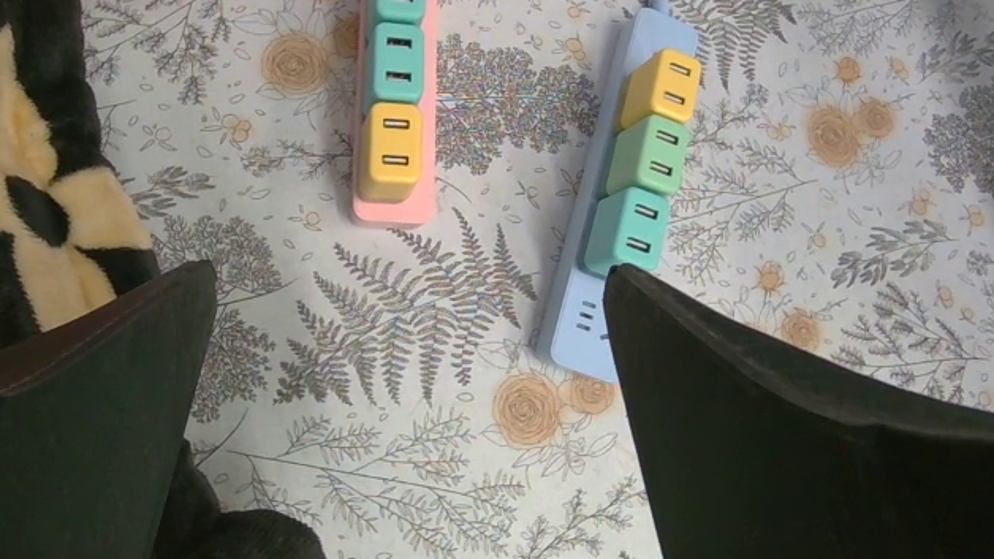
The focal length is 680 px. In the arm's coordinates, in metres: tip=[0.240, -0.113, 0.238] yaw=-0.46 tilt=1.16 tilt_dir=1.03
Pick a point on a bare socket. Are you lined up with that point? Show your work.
Bare socket: pixel (581, 320)
Where the gripper would land, going straight down: (333, 339)
Error right in the picture ≈ 0.131 m
Error up in the picture ≈ 0.010 m
Picture right, in the arm's axes = (cos(yaw), sin(yaw)) = (cos(-0.46), sin(-0.46)) = (0.896, -0.444)
Picture up, in the arm's axes = (-sin(yaw), cos(yaw)) = (0.444, 0.896)
Move = error right * picture right + error up * picture up = 0.131 * (0.896, -0.444) + 0.010 * (0.444, 0.896) = (0.122, -0.049) m
Goal = tip + move = (0.240, -0.113) + (0.122, -0.049) = (0.362, -0.162) m
Length of the move = sqrt(0.122^2 + (-0.049)^2) = 0.131 m
Lined up (within 0.02 m)? 0.131 >= 0.02, so no
